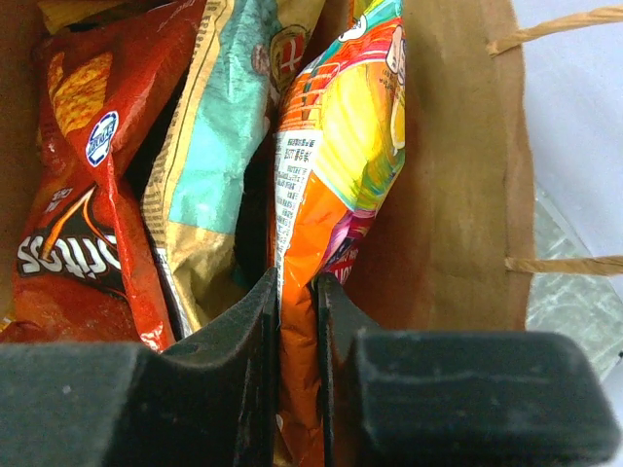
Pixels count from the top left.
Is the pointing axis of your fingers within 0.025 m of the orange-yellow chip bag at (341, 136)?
no

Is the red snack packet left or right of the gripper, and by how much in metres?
0.128 m left

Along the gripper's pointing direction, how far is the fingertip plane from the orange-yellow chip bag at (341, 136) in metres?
around 0.006 m

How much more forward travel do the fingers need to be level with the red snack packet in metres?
around 0.032 m

